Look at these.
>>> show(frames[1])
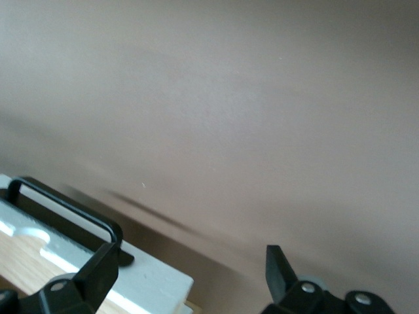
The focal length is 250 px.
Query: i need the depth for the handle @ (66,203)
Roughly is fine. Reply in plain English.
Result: I'd say 29 centimetres.
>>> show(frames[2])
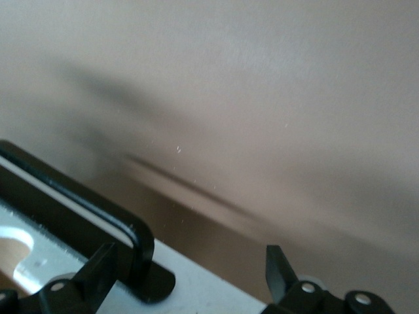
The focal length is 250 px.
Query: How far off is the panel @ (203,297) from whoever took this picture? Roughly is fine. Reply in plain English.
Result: I'd say 16 centimetres.
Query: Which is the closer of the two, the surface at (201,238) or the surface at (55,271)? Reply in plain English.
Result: Looks like the surface at (55,271).
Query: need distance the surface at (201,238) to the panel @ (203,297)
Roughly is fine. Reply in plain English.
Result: It's about 15 centimetres.
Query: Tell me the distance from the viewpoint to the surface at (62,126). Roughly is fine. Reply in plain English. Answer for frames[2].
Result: Its depth is about 36 centimetres.
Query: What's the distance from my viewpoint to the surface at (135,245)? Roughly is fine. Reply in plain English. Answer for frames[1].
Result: It's about 43 centimetres away.
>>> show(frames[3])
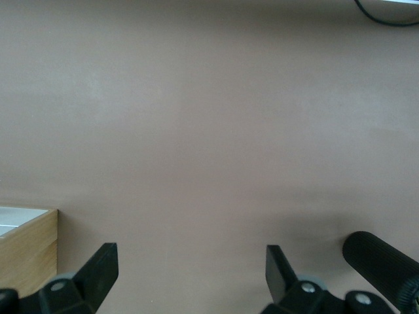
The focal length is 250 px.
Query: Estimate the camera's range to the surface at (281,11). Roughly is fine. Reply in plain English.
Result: I'd say 56 centimetres.
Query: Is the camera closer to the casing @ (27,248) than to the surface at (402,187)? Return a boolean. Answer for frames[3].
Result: True
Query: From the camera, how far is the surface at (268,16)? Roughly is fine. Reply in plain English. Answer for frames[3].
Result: Its depth is about 56 centimetres.
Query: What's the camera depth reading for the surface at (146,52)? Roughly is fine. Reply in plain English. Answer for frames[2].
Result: The depth is 29 centimetres.
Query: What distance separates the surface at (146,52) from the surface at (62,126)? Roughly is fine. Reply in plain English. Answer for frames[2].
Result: My estimate is 18 centimetres.
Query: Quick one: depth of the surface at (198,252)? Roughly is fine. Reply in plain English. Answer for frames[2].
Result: Looks like 31 centimetres.
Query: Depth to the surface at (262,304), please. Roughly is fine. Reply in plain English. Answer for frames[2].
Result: It's roughly 16 centimetres from the lens.
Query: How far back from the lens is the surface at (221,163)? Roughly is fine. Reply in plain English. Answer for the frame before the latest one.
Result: Maybe 28 centimetres.
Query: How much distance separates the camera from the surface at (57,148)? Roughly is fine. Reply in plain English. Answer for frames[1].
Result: It's about 47 centimetres away.
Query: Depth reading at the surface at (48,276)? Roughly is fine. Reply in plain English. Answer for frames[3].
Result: Somewhere near 58 centimetres.
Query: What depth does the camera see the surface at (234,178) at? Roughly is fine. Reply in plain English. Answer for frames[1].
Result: Approximately 38 centimetres.
